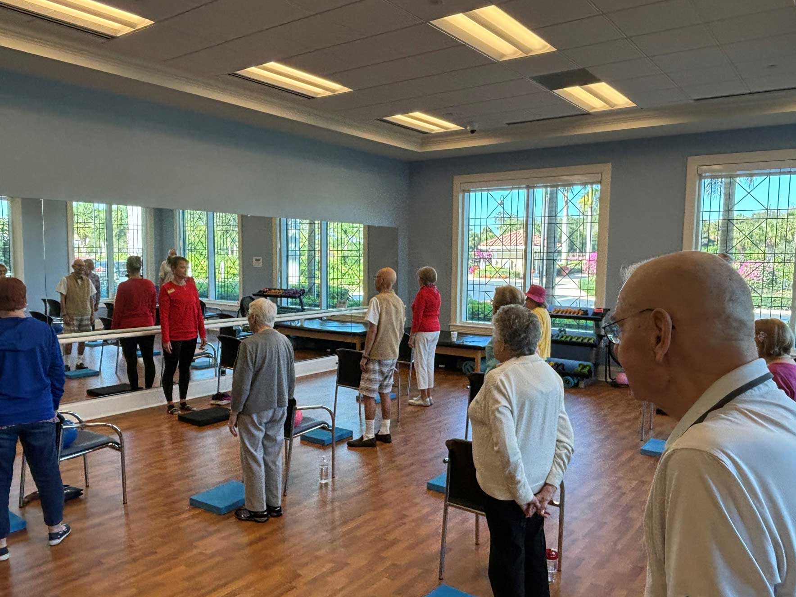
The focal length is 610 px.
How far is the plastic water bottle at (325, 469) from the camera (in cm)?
443.4
